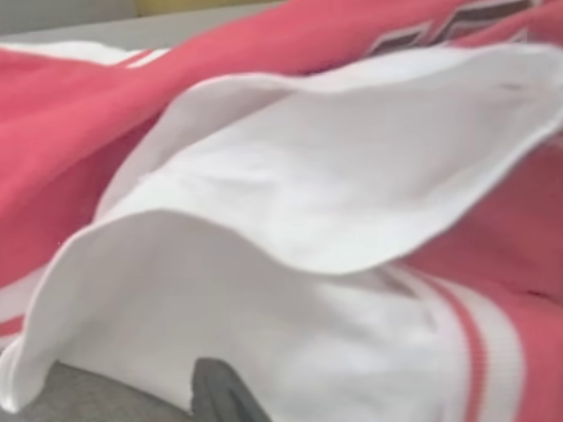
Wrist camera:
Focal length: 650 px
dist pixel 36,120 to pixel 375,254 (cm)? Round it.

Approx. 7 centimetres

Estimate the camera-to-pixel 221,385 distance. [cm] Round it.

Approx. 10 centimetres

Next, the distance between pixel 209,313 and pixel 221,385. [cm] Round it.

Approx. 4 centimetres

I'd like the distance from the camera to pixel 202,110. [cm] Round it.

Approx. 13 centimetres

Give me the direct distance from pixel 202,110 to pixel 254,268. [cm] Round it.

Approx. 3 centimetres

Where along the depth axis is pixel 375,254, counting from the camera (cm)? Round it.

Approx. 13 centimetres

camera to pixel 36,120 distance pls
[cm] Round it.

Approx. 13 centimetres

